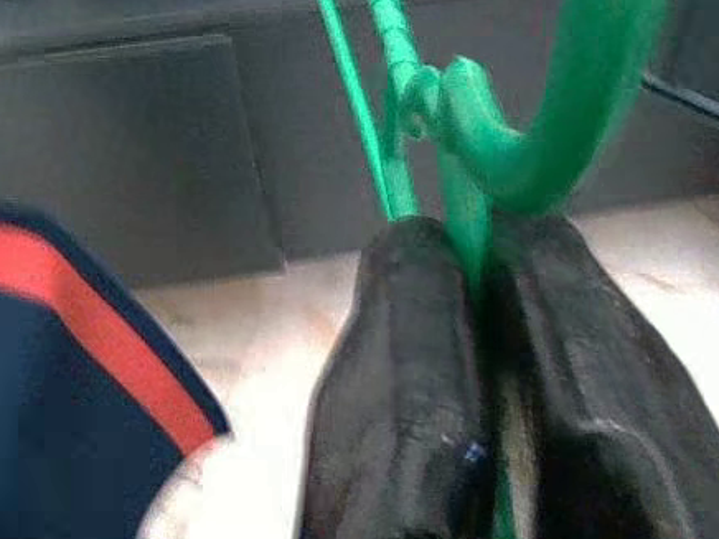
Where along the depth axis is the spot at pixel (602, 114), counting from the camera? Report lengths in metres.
0.056 metres
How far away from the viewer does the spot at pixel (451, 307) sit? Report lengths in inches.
2.6 inches
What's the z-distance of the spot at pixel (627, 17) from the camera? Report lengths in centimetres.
5.4 centimetres
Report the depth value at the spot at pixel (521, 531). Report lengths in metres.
0.065 metres
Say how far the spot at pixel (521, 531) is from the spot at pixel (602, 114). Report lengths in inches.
1.6 inches
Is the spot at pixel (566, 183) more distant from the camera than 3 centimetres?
Yes
